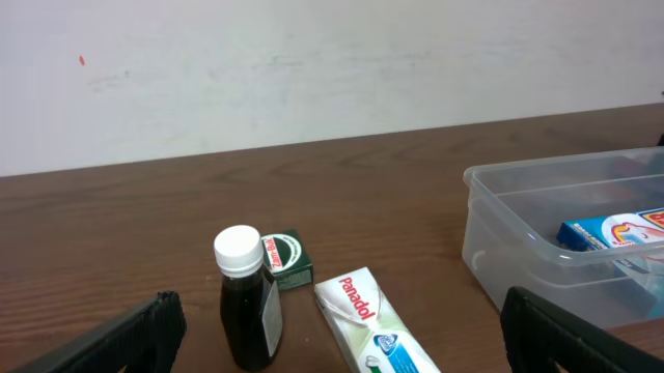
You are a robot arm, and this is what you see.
**Question:** If the bottle at (250, 310) were slid right in the camera's view with the gripper held still, would the two get closer? Answer in JSON.
**Answer:** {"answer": "yes"}

**Question:** If the gripper was sweeping rightward in the camera view to line up with the bottle at (250, 310) and stopped now, which describes its error, overshot or stopped short? Answer in JSON.
**Answer:** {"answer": "overshot"}

